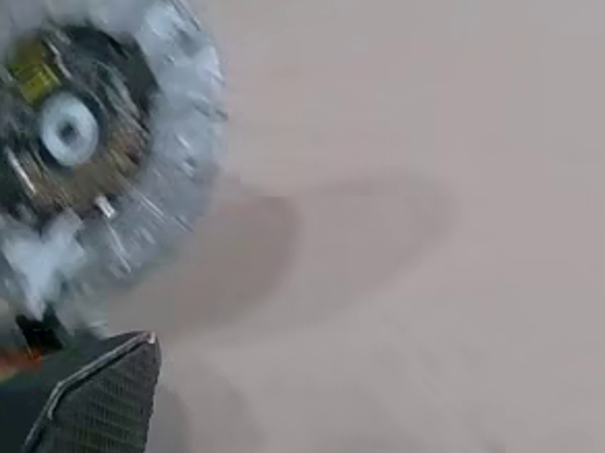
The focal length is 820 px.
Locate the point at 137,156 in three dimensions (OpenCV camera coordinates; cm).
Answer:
(-4.1, -1.8, 21.4)

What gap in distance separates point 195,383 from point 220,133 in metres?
0.068

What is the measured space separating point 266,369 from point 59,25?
10.6 centimetres

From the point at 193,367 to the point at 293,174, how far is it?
11.1 centimetres

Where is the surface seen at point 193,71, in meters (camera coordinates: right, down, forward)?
(-0.026, -0.038, 0.207)

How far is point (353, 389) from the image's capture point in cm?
20.9

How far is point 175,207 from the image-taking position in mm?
205

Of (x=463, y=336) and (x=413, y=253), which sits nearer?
(x=463, y=336)

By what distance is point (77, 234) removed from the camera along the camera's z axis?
0.711ft

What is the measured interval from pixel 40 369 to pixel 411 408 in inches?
5.18

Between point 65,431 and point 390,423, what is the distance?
132 millimetres

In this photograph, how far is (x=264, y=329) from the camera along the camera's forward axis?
0.781ft

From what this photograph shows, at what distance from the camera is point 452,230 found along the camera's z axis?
264 mm

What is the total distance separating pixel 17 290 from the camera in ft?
0.709

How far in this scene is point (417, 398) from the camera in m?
0.201

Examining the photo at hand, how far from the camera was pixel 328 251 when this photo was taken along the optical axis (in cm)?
26.9

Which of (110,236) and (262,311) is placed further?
(262,311)

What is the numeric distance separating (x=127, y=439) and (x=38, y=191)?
0.479 feet

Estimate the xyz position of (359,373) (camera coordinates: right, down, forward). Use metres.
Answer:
(0.015, 0.039, 0.213)

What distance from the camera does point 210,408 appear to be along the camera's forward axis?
0.213 meters
